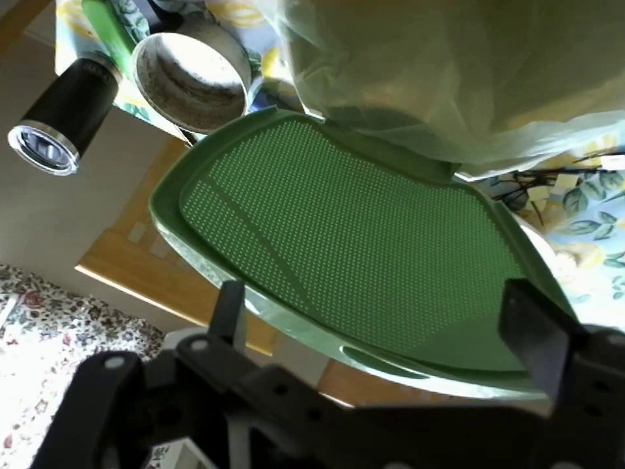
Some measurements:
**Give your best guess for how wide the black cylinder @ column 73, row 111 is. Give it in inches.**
3.4 in.

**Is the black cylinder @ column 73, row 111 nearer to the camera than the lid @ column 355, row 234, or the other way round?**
The lid.

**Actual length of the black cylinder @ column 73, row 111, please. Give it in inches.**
7.0 in.

